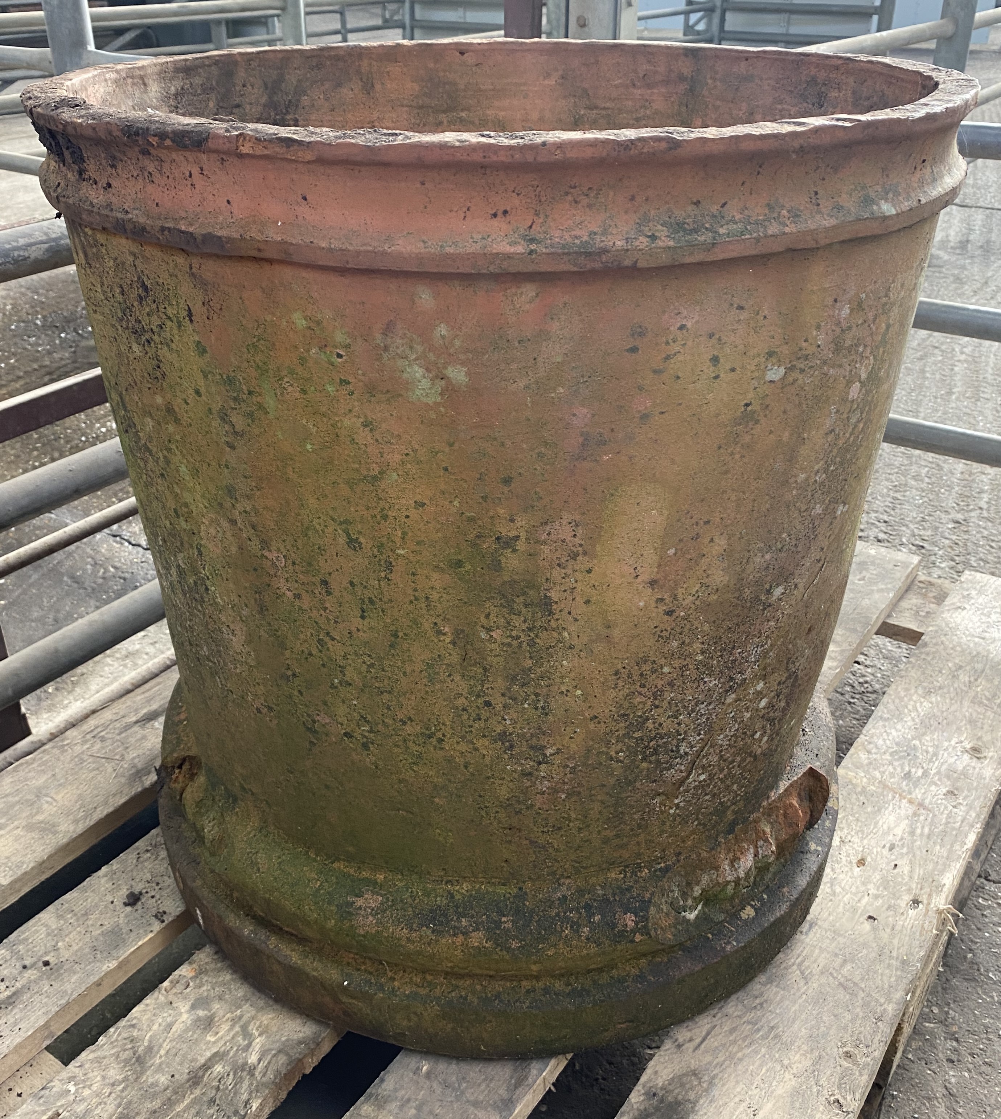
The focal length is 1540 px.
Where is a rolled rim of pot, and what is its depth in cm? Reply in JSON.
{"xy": [499, 153], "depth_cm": 84.2}
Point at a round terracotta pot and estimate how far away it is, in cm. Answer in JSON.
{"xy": [502, 495], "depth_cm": 92.9}
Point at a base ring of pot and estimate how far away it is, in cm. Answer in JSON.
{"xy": [512, 997], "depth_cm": 107.9}
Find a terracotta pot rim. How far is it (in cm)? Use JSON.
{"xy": [491, 147], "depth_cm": 84.0}
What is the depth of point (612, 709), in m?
1.014
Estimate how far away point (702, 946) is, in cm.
111.3
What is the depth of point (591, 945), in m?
1.079
